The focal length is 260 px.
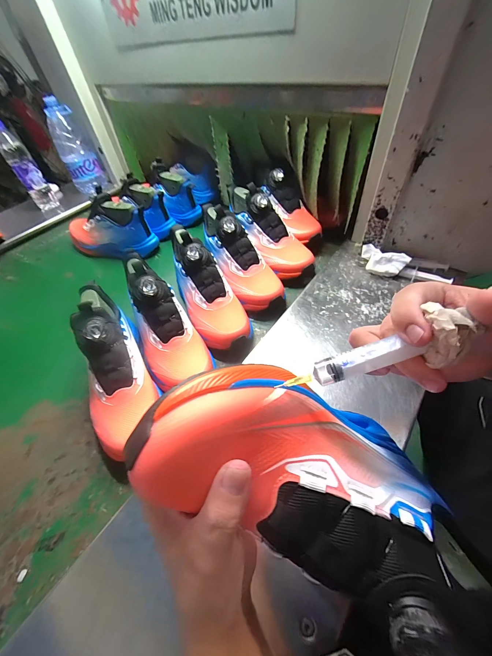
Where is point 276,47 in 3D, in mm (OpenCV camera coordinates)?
(53, -488, 451)

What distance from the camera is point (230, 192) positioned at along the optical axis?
0.62 m

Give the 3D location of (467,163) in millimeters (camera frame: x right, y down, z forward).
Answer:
(340, -253, 398)

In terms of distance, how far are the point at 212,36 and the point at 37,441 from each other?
2.535 feet

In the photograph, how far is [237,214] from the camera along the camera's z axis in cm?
60.9

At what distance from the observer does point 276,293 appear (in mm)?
485

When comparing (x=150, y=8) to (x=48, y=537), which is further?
(x=150, y=8)

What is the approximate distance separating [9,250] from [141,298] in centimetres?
66.0

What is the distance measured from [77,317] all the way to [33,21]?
2.895 ft

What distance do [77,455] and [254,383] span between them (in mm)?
355

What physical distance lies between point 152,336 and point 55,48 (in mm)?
872

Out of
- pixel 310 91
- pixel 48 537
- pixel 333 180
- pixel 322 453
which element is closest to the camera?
pixel 322 453

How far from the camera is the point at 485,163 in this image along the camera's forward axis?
1.265ft

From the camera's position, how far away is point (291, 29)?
40.5 cm

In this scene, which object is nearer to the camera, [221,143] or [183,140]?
[221,143]

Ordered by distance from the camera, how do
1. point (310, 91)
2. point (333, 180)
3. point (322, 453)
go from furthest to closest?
point (333, 180) > point (310, 91) > point (322, 453)

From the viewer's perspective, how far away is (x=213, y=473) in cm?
14.5

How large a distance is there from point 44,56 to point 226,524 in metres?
1.19

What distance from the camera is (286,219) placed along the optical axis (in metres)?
0.62

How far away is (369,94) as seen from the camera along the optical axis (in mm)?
431

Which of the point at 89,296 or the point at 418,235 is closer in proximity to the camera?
the point at 89,296

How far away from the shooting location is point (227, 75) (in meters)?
0.56

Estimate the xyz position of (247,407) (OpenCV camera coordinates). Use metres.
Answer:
(0.001, 0.047, 0.154)
